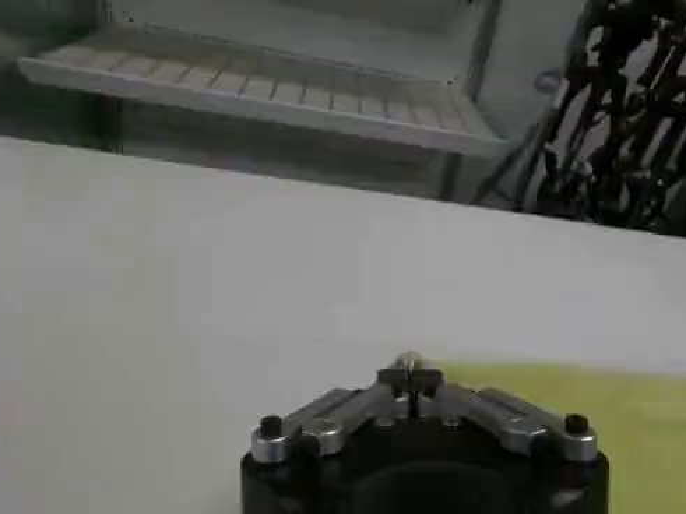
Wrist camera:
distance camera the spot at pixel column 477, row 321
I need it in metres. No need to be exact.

Roughly 0.35 metres.

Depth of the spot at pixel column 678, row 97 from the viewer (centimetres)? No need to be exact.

Close to 101 centimetres.

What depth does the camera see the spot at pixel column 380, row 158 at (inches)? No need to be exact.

It's roughly 51 inches from the lens.

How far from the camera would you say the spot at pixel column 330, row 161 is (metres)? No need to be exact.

The camera is 1.30 metres from the spot at pixel column 330, row 161.

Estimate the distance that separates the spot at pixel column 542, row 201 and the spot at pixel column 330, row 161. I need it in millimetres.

roughly 580 millimetres

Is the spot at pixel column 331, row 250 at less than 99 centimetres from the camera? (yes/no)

yes

